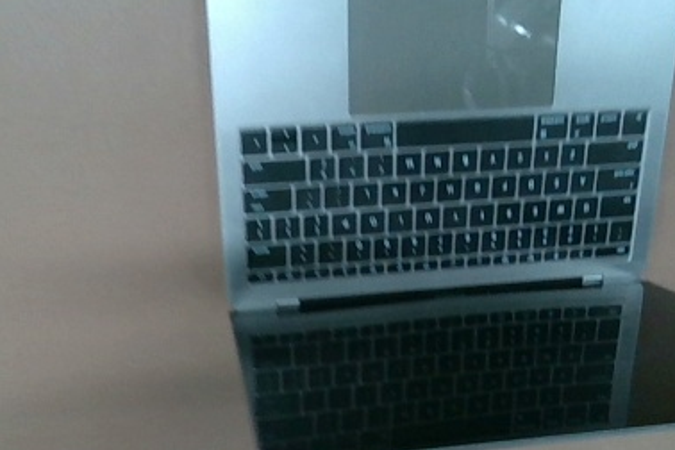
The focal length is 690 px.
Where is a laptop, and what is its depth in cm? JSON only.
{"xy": [440, 129], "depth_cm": 44.4}
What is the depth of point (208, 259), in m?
0.458
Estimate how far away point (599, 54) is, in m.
0.444
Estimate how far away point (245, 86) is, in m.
0.422
